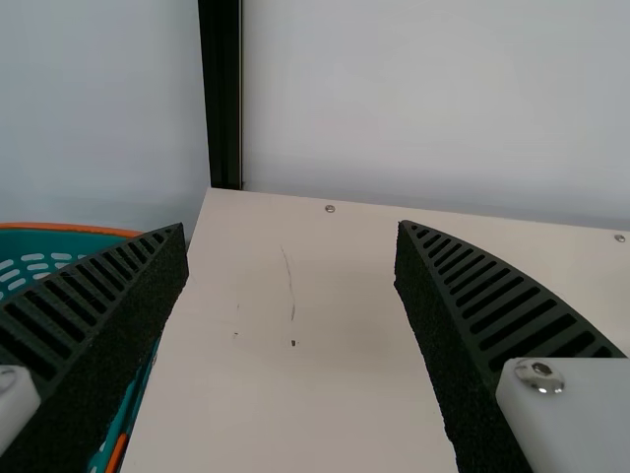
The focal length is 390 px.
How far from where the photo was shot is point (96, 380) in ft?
0.275

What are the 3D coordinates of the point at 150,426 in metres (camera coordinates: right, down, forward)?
(-0.143, 0.169, 0.329)

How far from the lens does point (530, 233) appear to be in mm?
565

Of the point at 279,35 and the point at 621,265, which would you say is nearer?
the point at 279,35

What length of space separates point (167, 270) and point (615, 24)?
0.561 m

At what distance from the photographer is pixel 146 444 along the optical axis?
0.319 m

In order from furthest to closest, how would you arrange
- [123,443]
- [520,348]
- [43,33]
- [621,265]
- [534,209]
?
[534,209] > [621,265] > [43,33] > [123,443] > [520,348]

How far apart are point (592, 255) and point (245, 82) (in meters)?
0.541

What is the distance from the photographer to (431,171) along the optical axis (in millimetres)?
581

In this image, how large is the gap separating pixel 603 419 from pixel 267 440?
325 millimetres

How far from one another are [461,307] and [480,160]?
532 millimetres

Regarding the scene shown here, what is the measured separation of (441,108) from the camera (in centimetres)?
51.2

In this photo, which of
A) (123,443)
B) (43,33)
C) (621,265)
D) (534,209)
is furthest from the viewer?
(534,209)

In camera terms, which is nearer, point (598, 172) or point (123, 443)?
point (123, 443)

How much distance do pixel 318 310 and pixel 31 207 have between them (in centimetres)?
53.9

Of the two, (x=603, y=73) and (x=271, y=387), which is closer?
(x=271, y=387)

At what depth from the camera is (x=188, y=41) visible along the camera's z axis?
45.4 centimetres

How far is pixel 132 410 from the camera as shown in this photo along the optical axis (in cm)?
35.6

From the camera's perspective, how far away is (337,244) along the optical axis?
19.83 inches

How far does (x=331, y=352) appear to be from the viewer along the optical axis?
0.398 meters

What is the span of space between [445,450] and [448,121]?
0.398m

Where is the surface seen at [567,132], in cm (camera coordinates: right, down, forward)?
(35.3, -13.7, 53.1)

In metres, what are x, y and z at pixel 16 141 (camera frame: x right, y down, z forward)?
(-0.434, -0.129, 0.551)
